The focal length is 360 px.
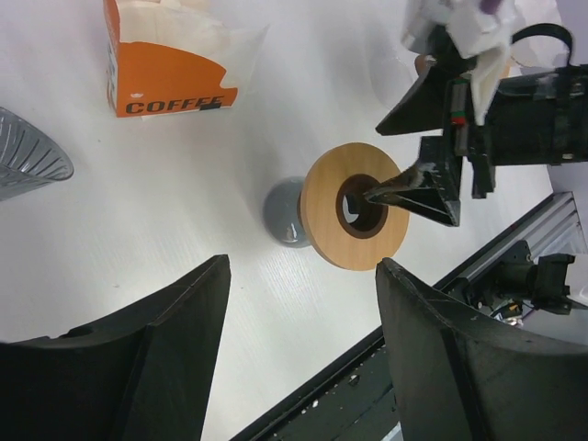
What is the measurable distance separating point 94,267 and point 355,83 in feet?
1.34

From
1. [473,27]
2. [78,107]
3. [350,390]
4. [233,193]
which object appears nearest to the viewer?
[473,27]

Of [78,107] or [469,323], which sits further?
[78,107]

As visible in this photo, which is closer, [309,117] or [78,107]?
[78,107]

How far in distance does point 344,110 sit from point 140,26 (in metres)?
0.28

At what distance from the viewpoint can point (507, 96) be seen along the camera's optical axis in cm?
21.9

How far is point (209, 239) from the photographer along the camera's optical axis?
0.41m

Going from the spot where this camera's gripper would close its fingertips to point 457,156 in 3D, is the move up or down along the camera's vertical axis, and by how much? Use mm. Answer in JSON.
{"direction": "up", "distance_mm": 59}

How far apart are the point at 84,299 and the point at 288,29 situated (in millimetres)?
400

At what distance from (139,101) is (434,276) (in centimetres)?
48.6

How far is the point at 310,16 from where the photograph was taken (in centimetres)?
48.2

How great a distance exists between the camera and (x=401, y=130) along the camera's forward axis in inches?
12.98

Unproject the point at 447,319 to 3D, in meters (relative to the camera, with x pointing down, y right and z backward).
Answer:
(0.023, 0.035, -0.084)

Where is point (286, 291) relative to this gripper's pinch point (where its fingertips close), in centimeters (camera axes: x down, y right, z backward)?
(7.0, -1.7, -30.3)

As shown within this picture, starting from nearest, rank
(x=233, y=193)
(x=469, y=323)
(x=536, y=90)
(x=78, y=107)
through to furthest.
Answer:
(x=469, y=323) → (x=536, y=90) → (x=78, y=107) → (x=233, y=193)

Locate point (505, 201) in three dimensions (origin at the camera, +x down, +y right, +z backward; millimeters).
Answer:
(-37, 394, -677)

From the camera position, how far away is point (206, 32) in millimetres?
320

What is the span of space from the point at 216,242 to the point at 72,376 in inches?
14.43

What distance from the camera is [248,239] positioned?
0.43 meters

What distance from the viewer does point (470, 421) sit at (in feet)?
0.22

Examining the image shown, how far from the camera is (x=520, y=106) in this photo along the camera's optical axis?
21.5 cm

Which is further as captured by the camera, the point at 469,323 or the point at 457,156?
the point at 457,156

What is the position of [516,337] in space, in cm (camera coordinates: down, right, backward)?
(2.3, 4.3, -7.0)

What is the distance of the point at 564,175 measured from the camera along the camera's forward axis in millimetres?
783

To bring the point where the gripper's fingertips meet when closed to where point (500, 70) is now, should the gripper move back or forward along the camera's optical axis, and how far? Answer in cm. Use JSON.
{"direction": "forward", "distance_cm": 3.2}

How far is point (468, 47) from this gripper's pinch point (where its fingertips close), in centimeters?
12.7

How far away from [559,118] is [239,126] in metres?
0.32
